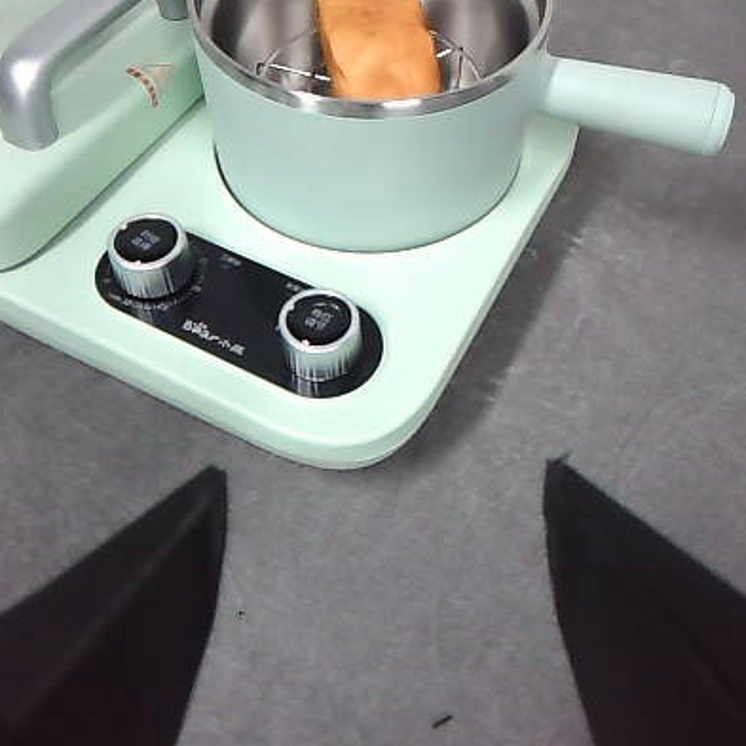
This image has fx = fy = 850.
I want to know the distance between the gripper fingertips and the orange-brown potato. Round it. 0.27 m
